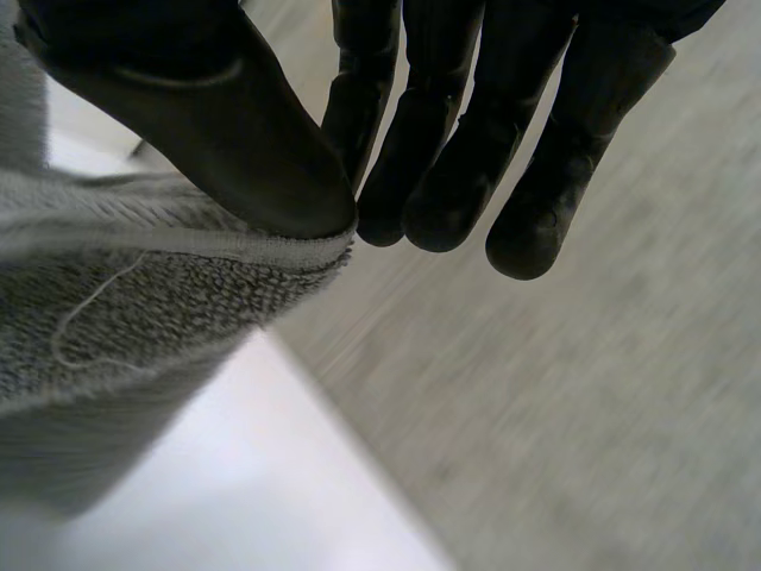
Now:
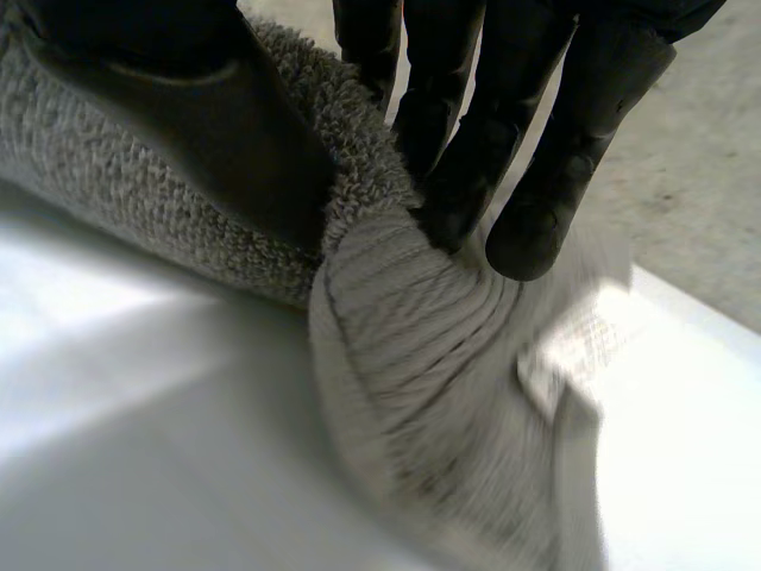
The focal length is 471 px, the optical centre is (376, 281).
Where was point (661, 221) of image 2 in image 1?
[440, 487]
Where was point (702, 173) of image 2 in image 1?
[475, 459]
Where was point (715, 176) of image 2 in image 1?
[483, 465]
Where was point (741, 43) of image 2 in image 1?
[516, 370]
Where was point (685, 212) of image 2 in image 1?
[458, 486]
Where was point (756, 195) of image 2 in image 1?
[507, 493]
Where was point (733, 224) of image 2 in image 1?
[488, 510]
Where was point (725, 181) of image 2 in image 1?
[489, 472]
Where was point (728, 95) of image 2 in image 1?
[502, 406]
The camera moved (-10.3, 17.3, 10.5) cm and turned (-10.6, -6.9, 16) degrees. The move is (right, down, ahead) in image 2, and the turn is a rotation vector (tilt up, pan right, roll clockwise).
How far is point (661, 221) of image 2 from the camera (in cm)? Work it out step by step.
Same point in image 1: (440, 487)
Lens distortion: small
With the camera's turn undone = (440, 487) rotated by (10.6, 6.9, -16) degrees = (535, 363)
Disparity in y = 363 − 221 = 142 px
Pixels from centre = 363 − 281 = 82 px
Depth = (focal length × move down − pixels from centre × move ahead) / disparity = (471 × 17.3 − 82 × 10.5) / 142 = (8148.3 − 861) / 142 = 7287.3 / 142 = 51.3 cm
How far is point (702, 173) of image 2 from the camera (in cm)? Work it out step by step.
Same point in image 1: (475, 459)
Lens distortion: small
With the camera's turn undone = (475, 459) rotated by (10.6, 6.9, -16) degrees = (563, 330)
Disparity in y = 330 − 173 = 157 px
Pixels from centre = 330 − 281 = 49 px
Depth = (focal length × move down − pixels from centre × move ahead) / disparity = (471 × 17.3 − 49 × 10.5) / 157 = (8148.3 − 514.5) / 157 = 7633.8 / 157 = 48.6 cm
